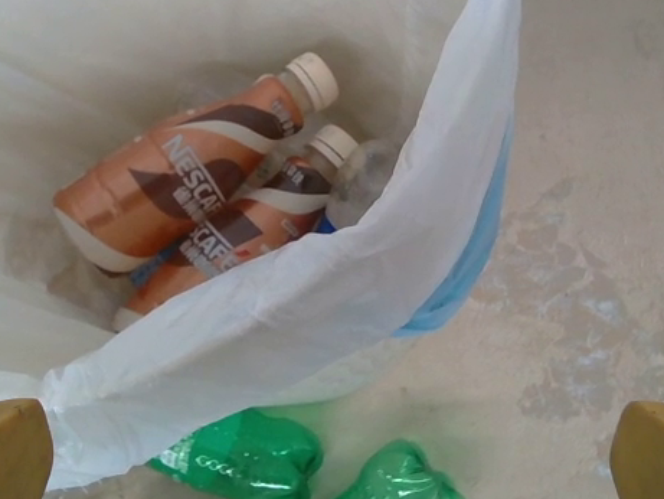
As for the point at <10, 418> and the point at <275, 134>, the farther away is the point at <275, 134>.
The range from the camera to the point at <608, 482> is 360mm.
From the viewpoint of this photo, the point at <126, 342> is 127mm away.
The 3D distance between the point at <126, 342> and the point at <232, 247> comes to 169mm.
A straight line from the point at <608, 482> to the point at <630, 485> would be 315mm long.
